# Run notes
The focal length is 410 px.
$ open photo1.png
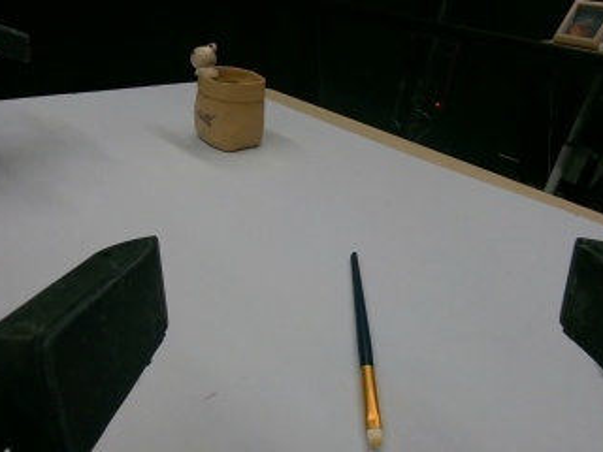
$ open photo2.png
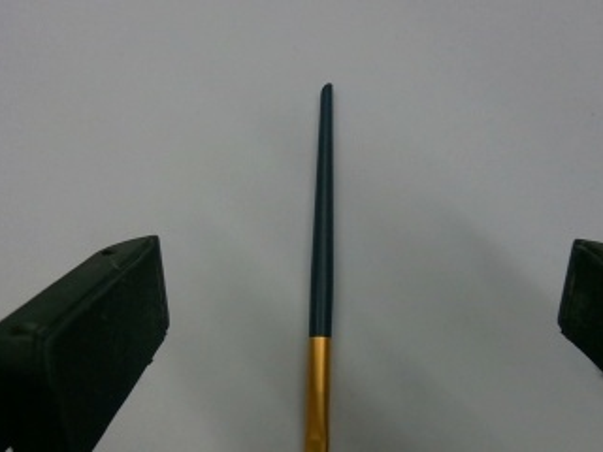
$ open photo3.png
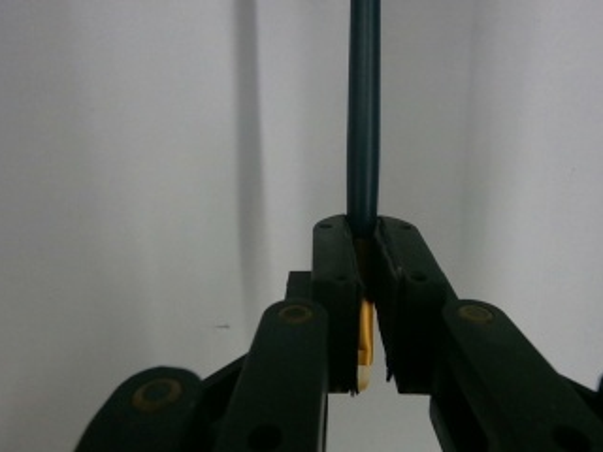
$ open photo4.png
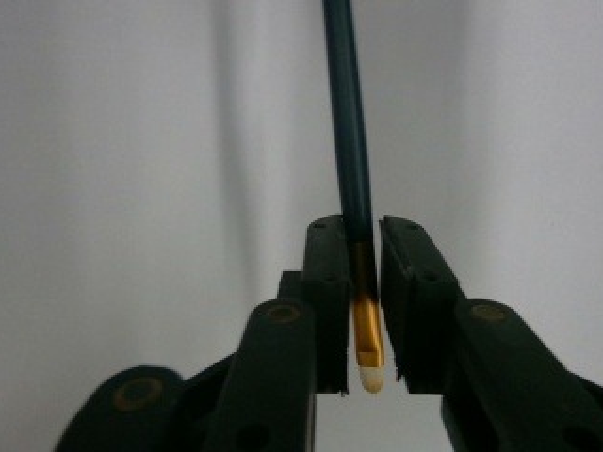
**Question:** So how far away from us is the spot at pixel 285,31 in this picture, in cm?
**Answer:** 14.6

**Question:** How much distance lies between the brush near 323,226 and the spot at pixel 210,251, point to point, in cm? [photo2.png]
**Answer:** 4.2

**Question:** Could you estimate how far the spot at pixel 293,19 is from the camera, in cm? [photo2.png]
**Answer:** 20.0

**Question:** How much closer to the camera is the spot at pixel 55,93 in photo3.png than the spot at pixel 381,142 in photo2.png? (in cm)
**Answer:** 3.5

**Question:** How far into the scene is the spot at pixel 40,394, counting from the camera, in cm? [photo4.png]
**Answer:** 15.3

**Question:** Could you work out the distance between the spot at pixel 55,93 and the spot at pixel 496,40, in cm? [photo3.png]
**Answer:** 15.9

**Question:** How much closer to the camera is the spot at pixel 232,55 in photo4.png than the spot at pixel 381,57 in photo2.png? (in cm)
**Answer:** 4.6

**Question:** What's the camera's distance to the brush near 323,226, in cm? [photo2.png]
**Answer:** 15.2

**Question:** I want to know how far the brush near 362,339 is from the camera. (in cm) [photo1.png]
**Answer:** 23.3

